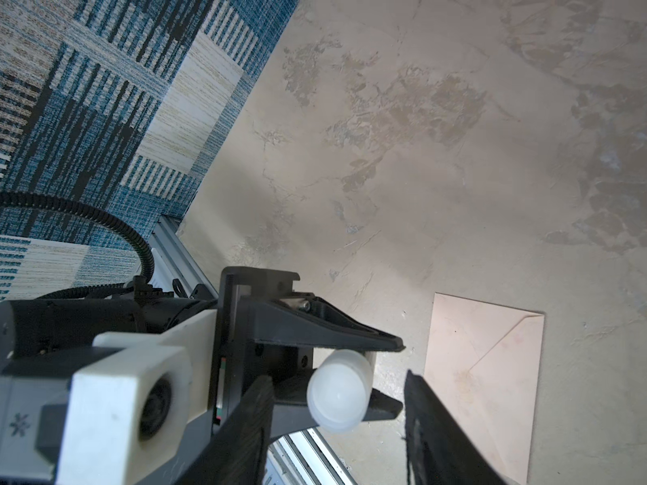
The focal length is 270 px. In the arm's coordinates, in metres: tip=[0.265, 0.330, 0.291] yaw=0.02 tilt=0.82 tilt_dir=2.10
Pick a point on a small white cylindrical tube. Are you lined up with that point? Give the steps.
Small white cylindrical tube: at (338, 395)
Spot straight below the gripper: (360, 380)
Error right in the image: about -0.009 m
Error up in the image: about -0.006 m
Image right, in the arm's axes = (cos(yaw), sin(yaw)) = (cos(0.02), sin(0.02)) = (1.000, 0.020)
Image up, in the arm's axes = (-sin(yaw), cos(yaw)) = (-0.020, 1.000)
Move = error right * image right + error up * image up = -0.009 * (1.000, 0.020) + (-0.006) * (-0.020, 1.000) = (-0.009, -0.006) m
Goal = tip + move = (0.265, 0.330) + (-0.009, -0.006) = (0.256, 0.324) m
Length of the move = sqrt((-0.009)^2 + (-0.006)^2) = 0.011 m
Lined up (within 0.02 m)? 0.011 < 0.02, so yes
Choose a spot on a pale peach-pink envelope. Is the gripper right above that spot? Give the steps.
Pale peach-pink envelope: at (486, 378)
Spot straight below the gripper: (360, 380)
Error right in the image: about 0.046 m
Error up in the image: about -0.047 m
Image right, in the arm's axes = (cos(yaw), sin(yaw)) = (cos(0.02), sin(0.02)) = (1.000, 0.020)
Image up, in the arm's axes = (-sin(yaw), cos(yaw)) = (-0.020, 1.000)
Move = error right * image right + error up * image up = 0.046 * (1.000, 0.020) + (-0.047) * (-0.020, 1.000) = (0.047, -0.046) m
Goal = tip + move = (0.265, 0.330) + (0.047, -0.046) = (0.312, 0.284) m
Length of the move = sqrt(0.047^2 + (-0.046)^2) = 0.066 m
Lined up (within 0.02 m)? 0.066 >= 0.02, so no
